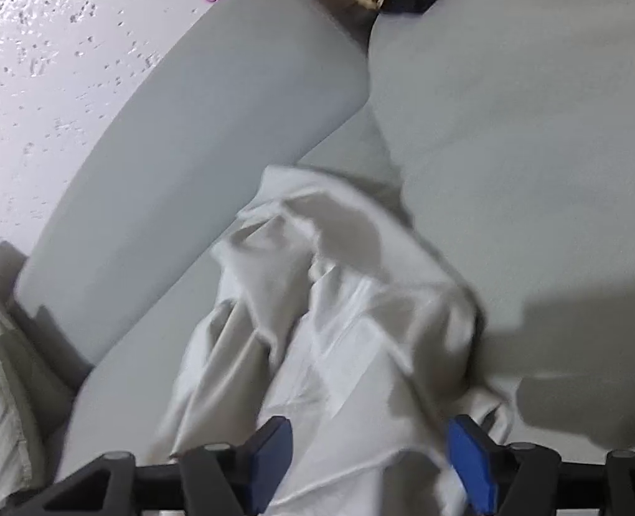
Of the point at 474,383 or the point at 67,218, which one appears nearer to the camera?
the point at 474,383

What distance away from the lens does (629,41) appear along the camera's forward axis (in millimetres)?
134

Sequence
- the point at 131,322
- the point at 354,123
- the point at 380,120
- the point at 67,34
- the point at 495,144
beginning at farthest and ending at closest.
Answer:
the point at 131,322, the point at 67,34, the point at 354,123, the point at 380,120, the point at 495,144

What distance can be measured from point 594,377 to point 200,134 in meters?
0.578

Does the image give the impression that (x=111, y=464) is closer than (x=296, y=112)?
Yes

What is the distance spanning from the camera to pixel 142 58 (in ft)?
2.198

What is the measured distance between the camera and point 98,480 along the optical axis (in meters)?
0.077

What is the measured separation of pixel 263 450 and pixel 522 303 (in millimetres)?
111

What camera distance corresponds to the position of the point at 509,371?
0.155 m

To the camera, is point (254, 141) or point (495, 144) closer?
point (495, 144)

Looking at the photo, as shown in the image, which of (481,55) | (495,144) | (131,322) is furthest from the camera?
(131,322)

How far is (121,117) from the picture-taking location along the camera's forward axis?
0.629 meters

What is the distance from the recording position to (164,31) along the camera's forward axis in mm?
642

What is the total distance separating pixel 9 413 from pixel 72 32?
0.703 meters

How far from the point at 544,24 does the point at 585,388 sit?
190 mm

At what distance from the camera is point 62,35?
0.630 metres

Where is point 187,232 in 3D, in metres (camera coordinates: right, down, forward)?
(-0.191, -0.040, 0.666)

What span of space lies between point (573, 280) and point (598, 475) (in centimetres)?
8.1

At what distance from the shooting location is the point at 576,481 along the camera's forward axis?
7.3 cm

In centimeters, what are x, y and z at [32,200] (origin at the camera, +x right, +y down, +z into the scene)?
(-60.3, -13.8, 84.3)

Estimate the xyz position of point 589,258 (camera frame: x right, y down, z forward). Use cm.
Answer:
(8.8, -0.2, 13.2)

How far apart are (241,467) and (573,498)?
0.070m

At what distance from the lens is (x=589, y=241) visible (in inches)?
5.30
